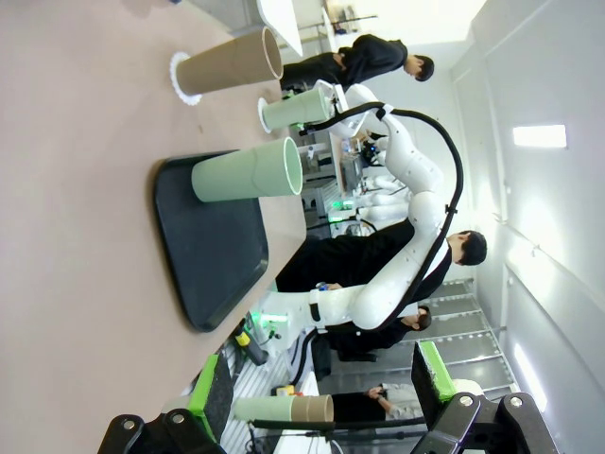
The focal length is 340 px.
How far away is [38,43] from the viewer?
0.235 meters

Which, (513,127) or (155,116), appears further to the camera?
(513,127)

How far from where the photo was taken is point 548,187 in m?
2.508

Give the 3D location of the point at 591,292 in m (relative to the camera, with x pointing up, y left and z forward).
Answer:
(-0.452, -2.214, 1.930)

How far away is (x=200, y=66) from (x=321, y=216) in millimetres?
1970

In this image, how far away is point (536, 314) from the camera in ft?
9.447

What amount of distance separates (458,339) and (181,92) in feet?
14.792

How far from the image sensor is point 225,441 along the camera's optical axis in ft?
2.429

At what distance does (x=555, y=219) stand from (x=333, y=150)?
6.806 feet

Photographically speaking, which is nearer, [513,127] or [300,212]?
[300,212]

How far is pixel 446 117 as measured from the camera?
15.130 ft

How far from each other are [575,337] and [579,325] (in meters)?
0.132

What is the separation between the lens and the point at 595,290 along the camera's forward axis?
1.881m

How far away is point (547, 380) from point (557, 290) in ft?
3.063

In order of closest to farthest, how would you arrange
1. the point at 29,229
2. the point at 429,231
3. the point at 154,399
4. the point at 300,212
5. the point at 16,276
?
the point at 16,276, the point at 29,229, the point at 154,399, the point at 429,231, the point at 300,212

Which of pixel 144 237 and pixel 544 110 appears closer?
pixel 144 237

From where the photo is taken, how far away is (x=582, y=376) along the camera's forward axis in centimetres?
194.1

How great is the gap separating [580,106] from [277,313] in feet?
8.384

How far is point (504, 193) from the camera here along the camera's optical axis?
3.484m

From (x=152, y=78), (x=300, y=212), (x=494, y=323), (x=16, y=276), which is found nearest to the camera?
(x=16, y=276)

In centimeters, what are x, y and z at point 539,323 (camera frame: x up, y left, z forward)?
(-89.9, -239.1, 280.3)

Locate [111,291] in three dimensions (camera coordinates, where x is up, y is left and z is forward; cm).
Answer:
(-6.4, 20.8, 33.5)

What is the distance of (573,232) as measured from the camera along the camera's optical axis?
217.2cm
